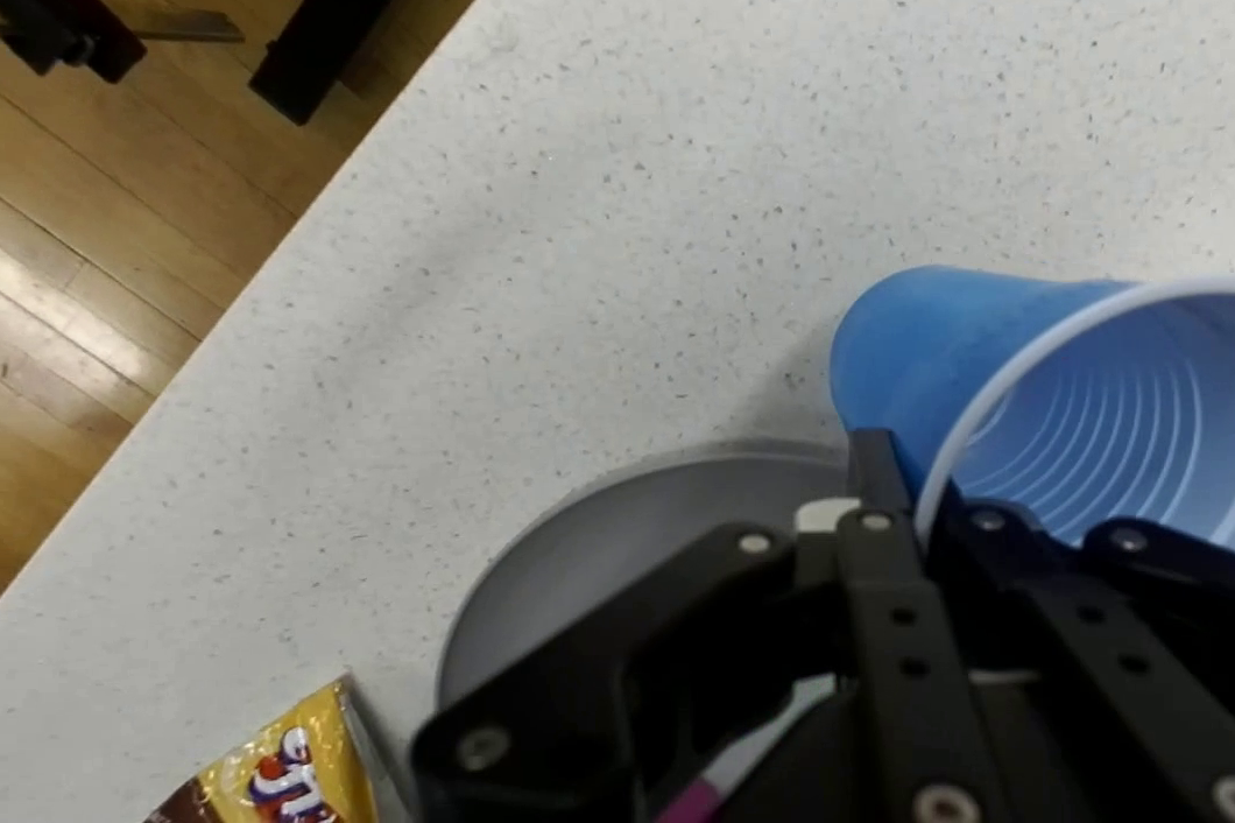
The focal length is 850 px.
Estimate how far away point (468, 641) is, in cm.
35.9
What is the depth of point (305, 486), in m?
0.340
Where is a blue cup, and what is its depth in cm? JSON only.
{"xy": [1184, 405], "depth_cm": 19.2}
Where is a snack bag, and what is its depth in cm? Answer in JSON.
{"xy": [303, 774], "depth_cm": 37.4}
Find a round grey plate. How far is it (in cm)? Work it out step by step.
Position in the image: (640, 512)
Edges: (452, 629), (811, 446)
Apparent span = √((811 − 452)² + (629 − 446)²) = 403 px
Actual span ≈ 16.7 cm
Distance from the camera = focal length × actual span ÷ apparent span = 850 × 16.7 ÷ 403 = 35.2 cm
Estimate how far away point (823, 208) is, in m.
0.311
